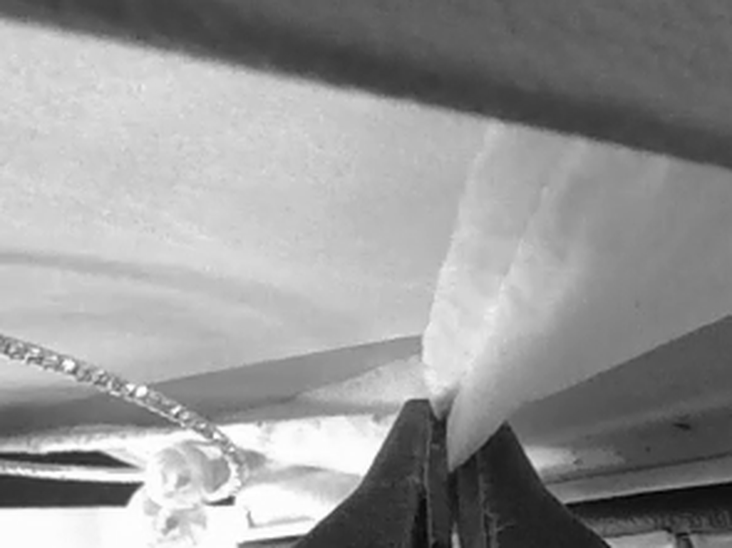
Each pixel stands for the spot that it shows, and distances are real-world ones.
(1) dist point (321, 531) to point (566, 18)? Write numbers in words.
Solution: Five centimetres.
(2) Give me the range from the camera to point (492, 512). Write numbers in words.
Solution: Ten centimetres.
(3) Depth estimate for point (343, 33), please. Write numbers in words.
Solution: Five centimetres.
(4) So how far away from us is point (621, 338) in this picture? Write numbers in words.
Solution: Twelve centimetres.
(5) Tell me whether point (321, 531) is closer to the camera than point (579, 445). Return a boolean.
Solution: True
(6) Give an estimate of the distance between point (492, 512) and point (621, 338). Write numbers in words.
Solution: Three centimetres.
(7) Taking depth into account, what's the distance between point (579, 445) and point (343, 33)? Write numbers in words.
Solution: Eleven centimetres.
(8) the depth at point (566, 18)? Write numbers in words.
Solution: Six centimetres.
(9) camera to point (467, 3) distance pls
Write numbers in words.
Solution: Six centimetres.
